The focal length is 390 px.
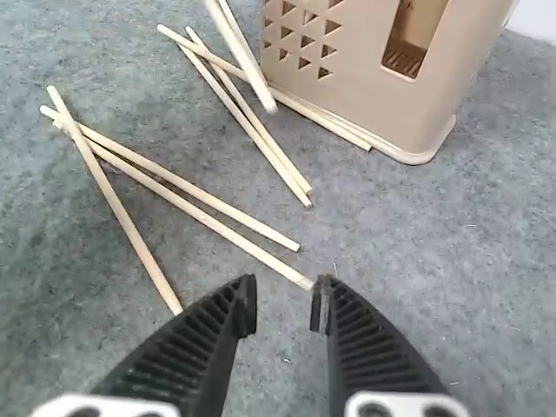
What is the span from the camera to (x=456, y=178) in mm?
259

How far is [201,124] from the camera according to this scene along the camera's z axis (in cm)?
26.7

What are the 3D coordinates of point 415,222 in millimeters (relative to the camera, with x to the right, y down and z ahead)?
(78, 8, 235)

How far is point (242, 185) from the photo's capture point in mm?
240

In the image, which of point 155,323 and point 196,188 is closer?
point 155,323

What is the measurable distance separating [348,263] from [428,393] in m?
0.136

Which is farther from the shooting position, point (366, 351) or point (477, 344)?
point (477, 344)

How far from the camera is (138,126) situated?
26.0cm

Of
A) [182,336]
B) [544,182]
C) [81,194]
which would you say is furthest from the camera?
[544,182]

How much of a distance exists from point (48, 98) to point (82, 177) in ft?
0.260

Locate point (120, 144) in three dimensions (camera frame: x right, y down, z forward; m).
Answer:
(-0.105, -0.041, 0.249)

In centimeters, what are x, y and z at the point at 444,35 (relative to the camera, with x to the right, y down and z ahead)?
(7.8, -8.6, 19.5)

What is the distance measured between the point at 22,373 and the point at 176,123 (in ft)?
0.543

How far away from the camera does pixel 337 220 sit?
9.13 inches

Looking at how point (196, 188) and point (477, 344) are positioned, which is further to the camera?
point (196, 188)

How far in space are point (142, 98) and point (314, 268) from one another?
172 millimetres

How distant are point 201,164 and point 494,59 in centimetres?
27.9

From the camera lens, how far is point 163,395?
0.252 feet

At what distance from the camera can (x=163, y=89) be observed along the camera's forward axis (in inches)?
11.15

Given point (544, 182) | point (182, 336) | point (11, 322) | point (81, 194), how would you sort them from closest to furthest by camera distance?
point (182, 336)
point (11, 322)
point (81, 194)
point (544, 182)

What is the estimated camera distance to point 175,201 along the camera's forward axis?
22.7cm

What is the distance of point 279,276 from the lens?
208 mm

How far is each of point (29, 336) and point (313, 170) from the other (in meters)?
0.175
